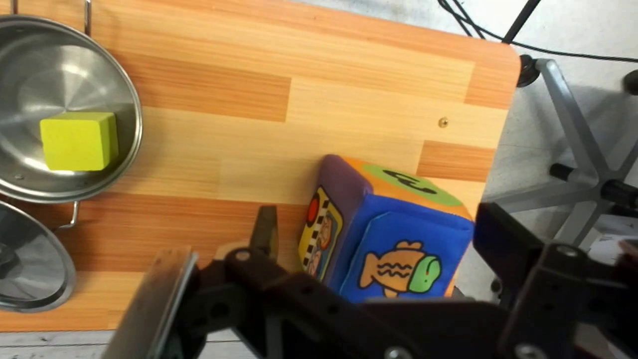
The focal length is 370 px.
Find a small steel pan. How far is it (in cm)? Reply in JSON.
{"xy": [134, 114], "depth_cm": 23.4}
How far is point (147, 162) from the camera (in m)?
0.25
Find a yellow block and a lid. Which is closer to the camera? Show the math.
Yellow block: at (75, 142), depth ≈ 20.6 cm
Lid: at (35, 264), depth ≈ 23.4 cm
Depths: 20.6 < 23.4
Answer: yellow block
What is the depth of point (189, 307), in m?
0.10
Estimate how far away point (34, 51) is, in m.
0.21
